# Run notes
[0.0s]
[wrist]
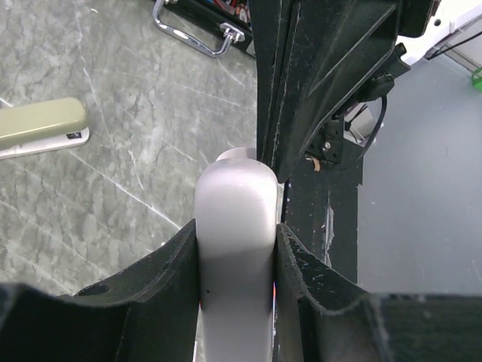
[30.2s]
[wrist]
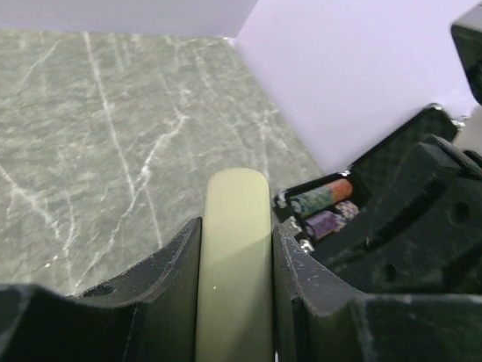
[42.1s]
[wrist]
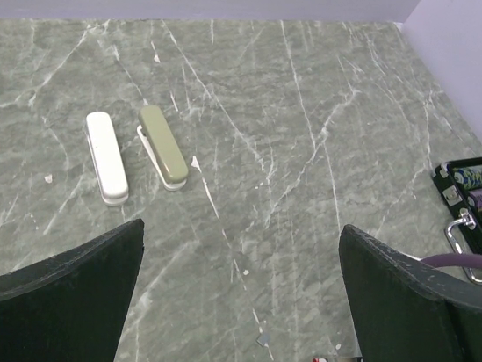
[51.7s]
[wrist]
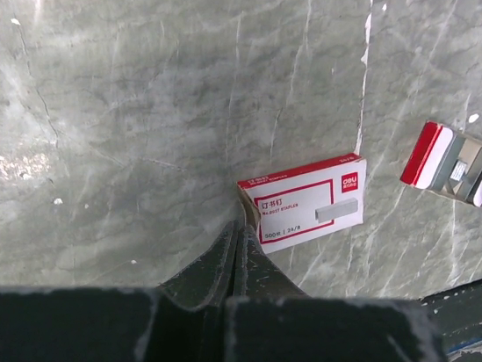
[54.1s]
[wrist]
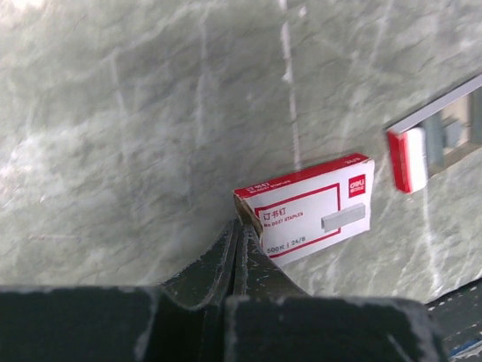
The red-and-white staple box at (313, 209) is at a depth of 155 mm.
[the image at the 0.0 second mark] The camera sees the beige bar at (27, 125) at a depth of 299 mm.
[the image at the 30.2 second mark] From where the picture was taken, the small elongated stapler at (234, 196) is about 138 mm away.
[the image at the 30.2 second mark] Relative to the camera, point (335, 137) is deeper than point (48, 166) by 306 mm.
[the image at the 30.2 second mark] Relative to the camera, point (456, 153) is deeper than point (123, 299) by 66 mm.
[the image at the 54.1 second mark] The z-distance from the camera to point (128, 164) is 133 mm.
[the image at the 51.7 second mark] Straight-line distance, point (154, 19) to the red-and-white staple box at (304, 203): 106 mm.
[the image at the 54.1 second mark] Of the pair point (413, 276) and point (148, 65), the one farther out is point (413, 276).
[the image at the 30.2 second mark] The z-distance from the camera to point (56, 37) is 536 mm.
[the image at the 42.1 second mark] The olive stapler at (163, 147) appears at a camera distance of 423 mm.
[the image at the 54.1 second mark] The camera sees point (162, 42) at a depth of 123 mm.
